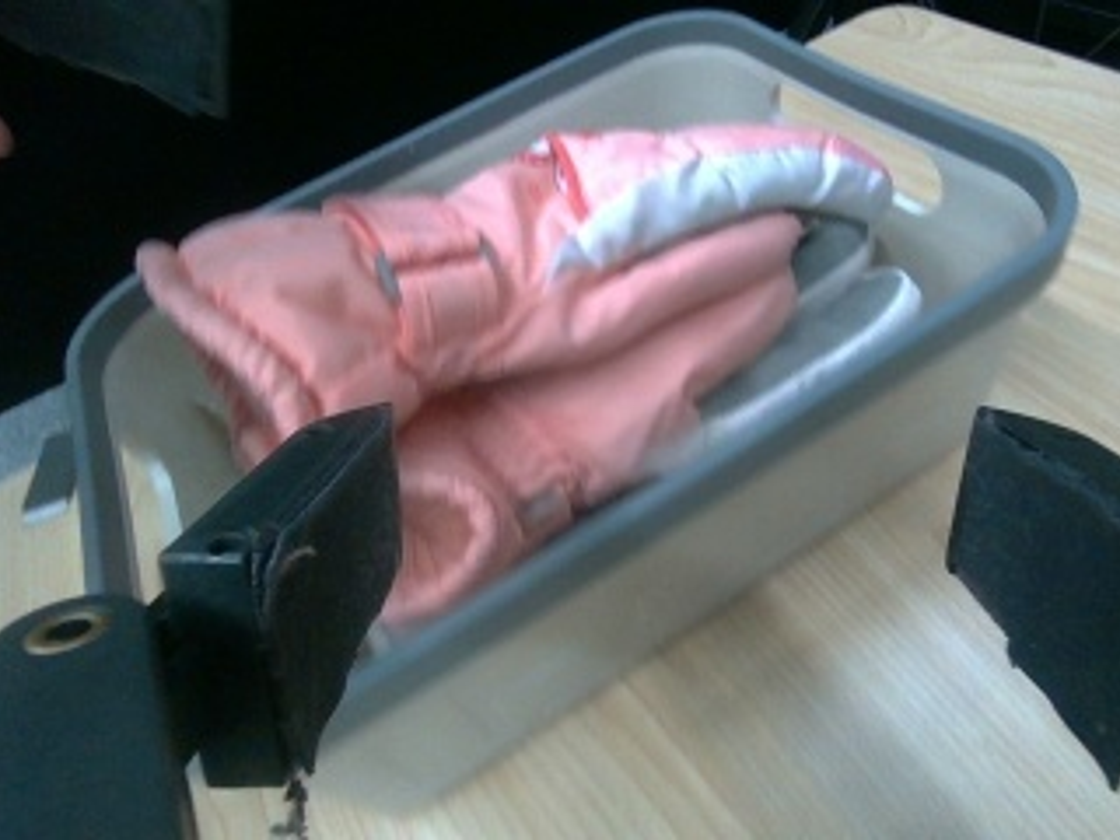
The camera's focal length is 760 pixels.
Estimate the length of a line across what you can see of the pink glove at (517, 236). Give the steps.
Physical size ~ 5.5 cm
Opposite edges: (498, 166), (553, 365)
Apparent size = sqrt((553 - 498)**2 + (365 - 166)**2) = 206 px
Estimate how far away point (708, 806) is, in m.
0.203
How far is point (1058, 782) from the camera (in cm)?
19.0
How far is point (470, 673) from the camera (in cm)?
17.5
